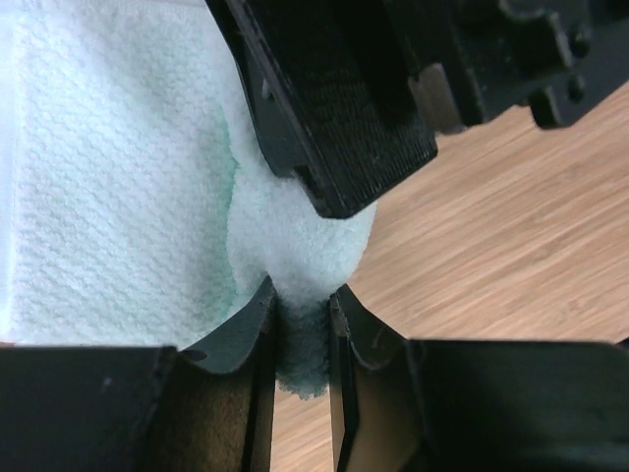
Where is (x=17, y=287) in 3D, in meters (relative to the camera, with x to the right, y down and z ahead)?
(-0.101, 0.017, 0.130)

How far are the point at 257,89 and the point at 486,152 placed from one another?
104 millimetres

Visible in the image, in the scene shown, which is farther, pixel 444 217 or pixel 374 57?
pixel 444 217

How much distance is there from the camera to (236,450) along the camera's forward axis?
0.067 m

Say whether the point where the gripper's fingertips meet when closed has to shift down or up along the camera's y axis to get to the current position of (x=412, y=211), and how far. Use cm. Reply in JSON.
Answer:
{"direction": "up", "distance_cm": 2.9}

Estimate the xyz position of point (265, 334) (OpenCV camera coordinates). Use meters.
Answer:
(-0.013, 0.025, 0.101)

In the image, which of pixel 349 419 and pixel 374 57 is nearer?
pixel 374 57

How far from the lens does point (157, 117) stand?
0.425ft

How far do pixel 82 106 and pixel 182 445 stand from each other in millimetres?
123

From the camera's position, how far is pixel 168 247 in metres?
0.136

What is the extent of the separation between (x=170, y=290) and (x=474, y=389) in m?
0.124

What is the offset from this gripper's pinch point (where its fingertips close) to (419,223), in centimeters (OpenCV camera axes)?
(4.7, -2.4, 1.4)

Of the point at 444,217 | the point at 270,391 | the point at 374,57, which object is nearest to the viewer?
the point at 374,57

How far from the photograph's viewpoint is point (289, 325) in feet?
0.411

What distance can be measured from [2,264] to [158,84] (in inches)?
3.17

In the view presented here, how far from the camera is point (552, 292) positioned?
17.8cm

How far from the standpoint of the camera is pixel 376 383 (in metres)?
0.055

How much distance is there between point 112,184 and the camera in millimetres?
130

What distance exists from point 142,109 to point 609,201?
0.643 ft

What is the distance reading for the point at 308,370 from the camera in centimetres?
12.7

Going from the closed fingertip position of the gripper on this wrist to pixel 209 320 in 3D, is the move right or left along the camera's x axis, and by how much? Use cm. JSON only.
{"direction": "left", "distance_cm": 3.5}

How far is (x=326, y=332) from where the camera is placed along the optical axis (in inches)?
4.99

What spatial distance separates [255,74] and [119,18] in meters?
0.062

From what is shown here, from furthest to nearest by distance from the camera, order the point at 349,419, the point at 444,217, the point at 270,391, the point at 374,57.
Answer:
1. the point at 444,217
2. the point at 270,391
3. the point at 349,419
4. the point at 374,57

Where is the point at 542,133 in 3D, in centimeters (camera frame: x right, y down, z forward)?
(9.5, -4.4, 16.0)

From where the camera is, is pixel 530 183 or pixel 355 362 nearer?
pixel 355 362

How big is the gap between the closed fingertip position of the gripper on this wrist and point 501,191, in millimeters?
93
